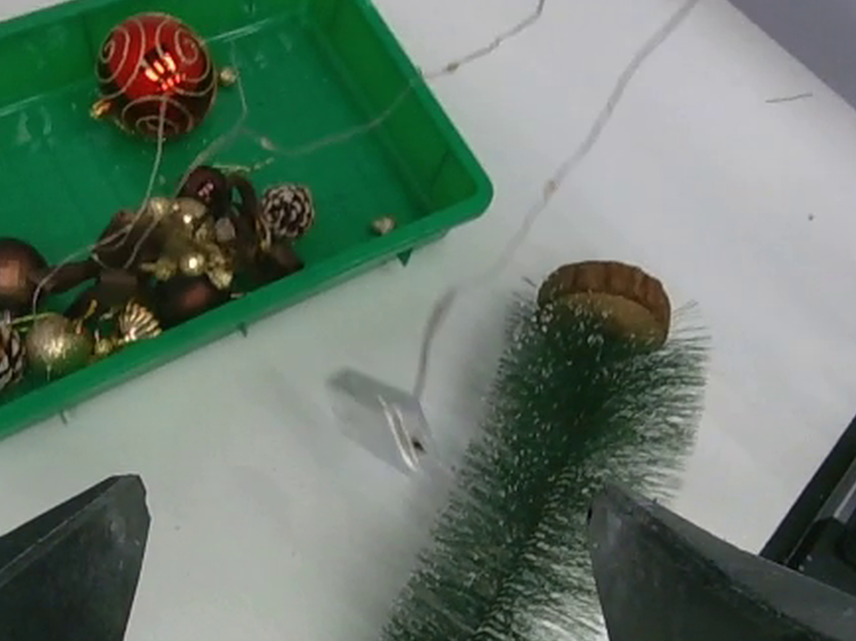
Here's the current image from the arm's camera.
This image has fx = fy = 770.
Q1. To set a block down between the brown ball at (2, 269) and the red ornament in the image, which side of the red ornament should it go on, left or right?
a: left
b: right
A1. a: left

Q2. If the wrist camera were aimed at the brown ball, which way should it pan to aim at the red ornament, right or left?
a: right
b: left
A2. a: right

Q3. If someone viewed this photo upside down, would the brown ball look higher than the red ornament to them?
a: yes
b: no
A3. a: yes

